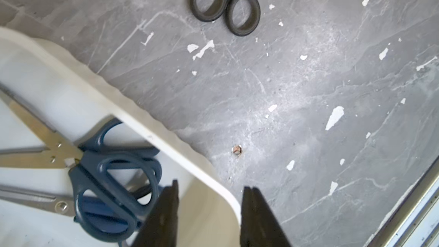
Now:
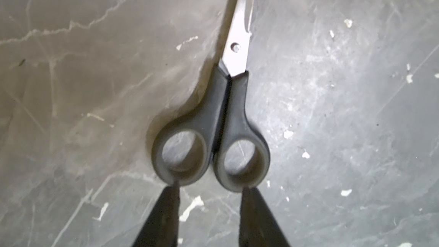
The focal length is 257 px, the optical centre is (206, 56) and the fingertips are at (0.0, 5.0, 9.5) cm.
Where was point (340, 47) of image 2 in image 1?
out of view
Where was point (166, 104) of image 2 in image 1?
out of view
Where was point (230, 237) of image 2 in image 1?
[228, 77]
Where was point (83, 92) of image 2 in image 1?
out of view
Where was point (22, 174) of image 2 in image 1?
out of view
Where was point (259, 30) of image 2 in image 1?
out of view
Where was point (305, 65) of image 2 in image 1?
out of view
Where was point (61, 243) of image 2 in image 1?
[115, 58]
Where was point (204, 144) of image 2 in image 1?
out of view
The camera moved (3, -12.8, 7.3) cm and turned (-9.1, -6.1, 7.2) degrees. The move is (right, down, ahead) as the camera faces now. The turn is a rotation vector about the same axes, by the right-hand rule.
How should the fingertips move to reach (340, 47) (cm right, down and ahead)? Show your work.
Same point in image 1: out of view, so can't triangulate
Depth: about 13.4 cm
Right of the camera = (x - centre x) * depth / focal length = (340 - 206) * 13.4 / 257 = 7.0 cm
Down from the camera = (y - centre y) * depth / focal length = (47 - 56) * 13.4 / 257 = -0.5 cm
From the fingertips = (right, down, depth) - fingertips = (7.0, -0.5, 13.4) - (0.0, 5.0, 9.5) = (7.0, -5.5, 3.9) cm
Between the fingers? no
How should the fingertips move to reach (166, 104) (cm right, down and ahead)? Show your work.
Same point in image 1: out of view, so can't triangulate
Depth: about 13.5 cm
Right of the camera = (x - centre x) * depth / focal length = (166 - 206) * 13.5 / 257 = -2.1 cm
Down from the camera = (y - centre y) * depth / focal length = (104 - 56) * 13.5 / 257 = 2.5 cm
From the fingertips = (right, down, depth) - fingertips = (-2.1, 2.5, 13.5) - (0.0, 5.0, 9.5) = (-2.1, -2.5, 4.0) cm
Between the fingers? no
